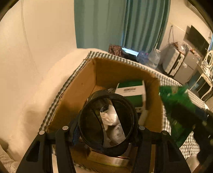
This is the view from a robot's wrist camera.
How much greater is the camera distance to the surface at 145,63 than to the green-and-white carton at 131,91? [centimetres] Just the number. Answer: 120.4
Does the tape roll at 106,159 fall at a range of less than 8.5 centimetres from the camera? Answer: No.
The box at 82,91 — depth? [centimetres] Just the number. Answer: 24.3
